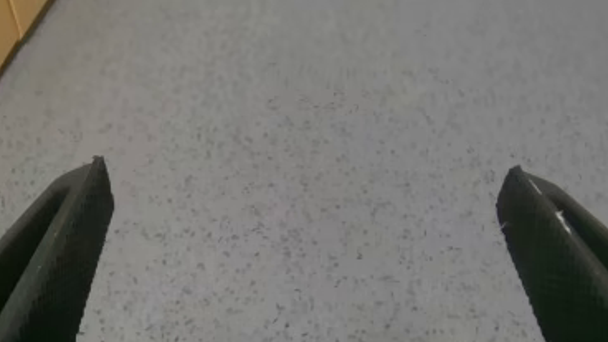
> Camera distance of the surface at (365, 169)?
It's about 0.391 meters away.
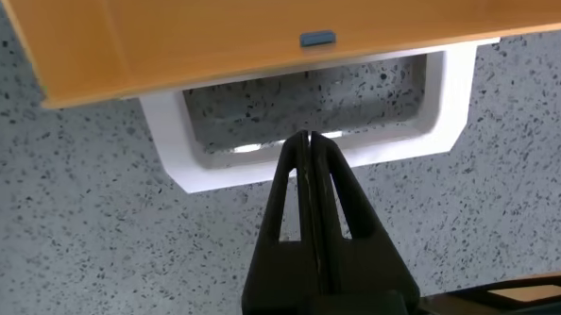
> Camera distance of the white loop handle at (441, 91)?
It's about 0.149 meters away.
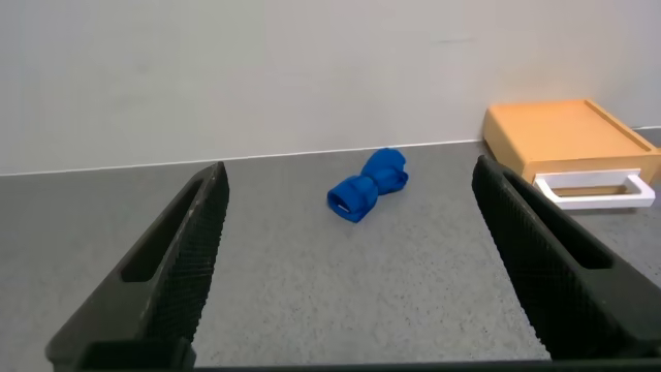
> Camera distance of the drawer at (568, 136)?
It's about 0.562 meters away.
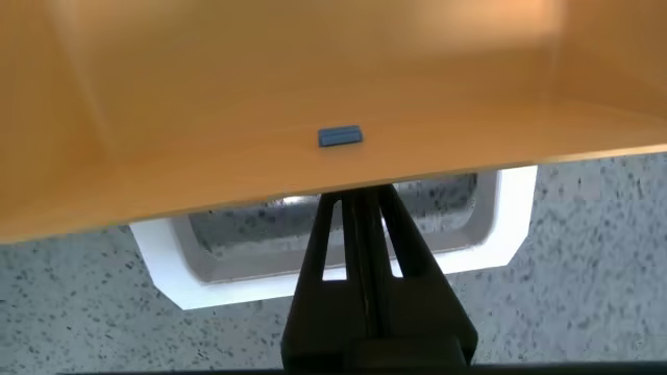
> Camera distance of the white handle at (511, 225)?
It's about 0.134 meters away.
